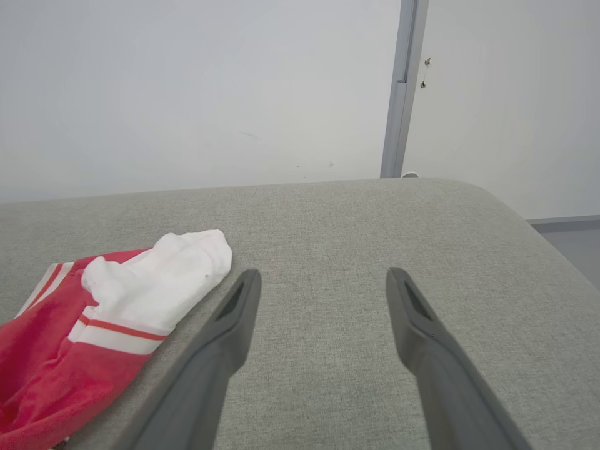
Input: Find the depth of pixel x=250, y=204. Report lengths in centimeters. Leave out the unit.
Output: 38.9
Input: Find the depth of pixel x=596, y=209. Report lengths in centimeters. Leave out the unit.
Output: 82.1
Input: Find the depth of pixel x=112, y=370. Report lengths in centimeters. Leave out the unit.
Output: 19.3
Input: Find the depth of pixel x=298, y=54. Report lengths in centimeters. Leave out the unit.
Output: 48.9
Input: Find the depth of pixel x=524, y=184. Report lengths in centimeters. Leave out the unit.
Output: 74.5
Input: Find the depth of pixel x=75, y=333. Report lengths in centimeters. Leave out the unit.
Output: 19.2
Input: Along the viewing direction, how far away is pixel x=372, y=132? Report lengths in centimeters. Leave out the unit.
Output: 57.8
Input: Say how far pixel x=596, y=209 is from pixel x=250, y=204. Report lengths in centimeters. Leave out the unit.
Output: 101.2
